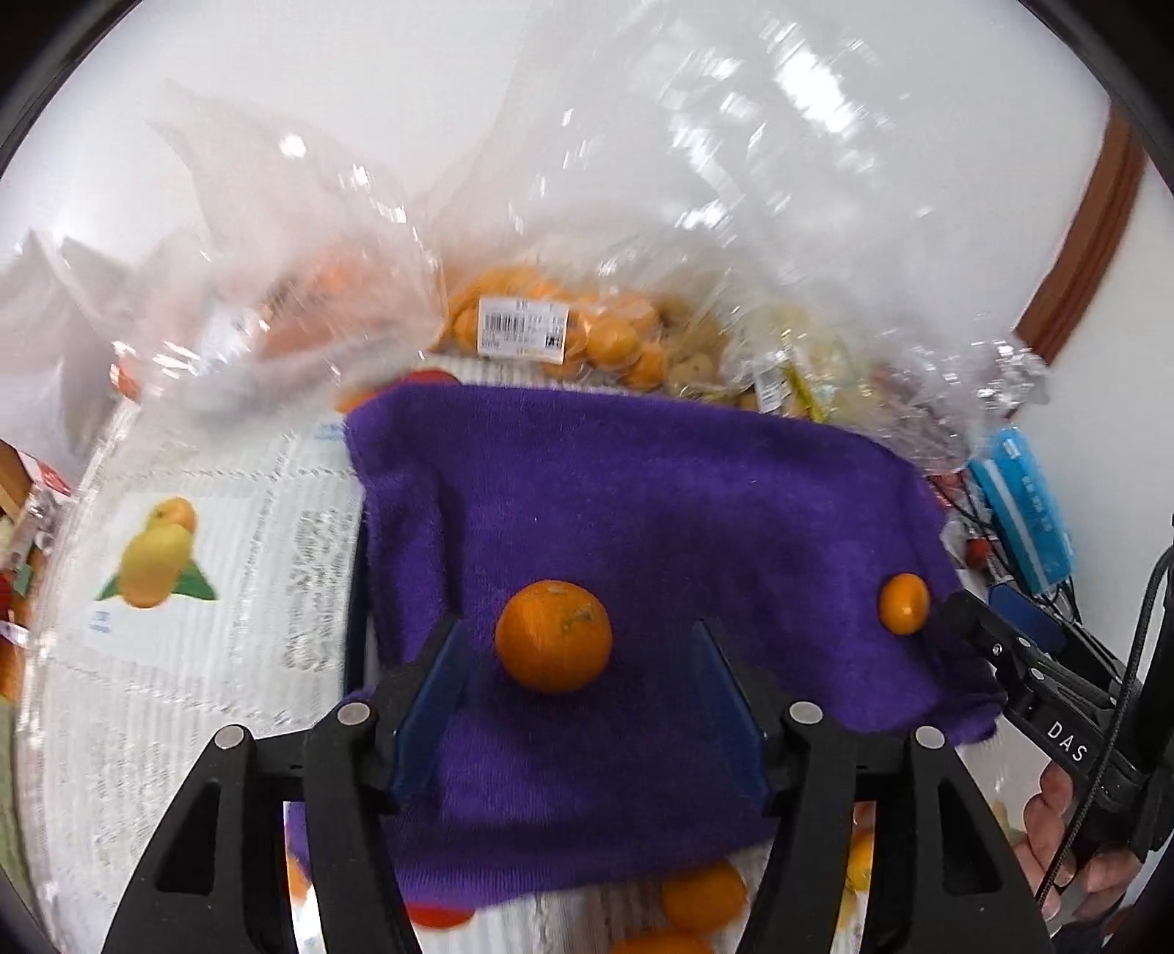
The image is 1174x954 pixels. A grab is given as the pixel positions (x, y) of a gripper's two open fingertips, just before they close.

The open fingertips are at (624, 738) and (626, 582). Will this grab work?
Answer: No

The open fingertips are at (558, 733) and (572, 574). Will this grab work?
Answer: Yes

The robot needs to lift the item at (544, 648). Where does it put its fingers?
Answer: [[476, 613], [625, 679]]

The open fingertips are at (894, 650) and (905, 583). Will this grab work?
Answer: Yes

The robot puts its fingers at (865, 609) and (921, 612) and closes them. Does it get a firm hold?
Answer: Yes

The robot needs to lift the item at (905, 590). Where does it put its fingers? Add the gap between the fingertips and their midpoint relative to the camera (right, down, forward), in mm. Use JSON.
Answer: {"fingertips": [[858, 605], [927, 628]], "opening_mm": 64, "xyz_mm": [184, 63, 210]}

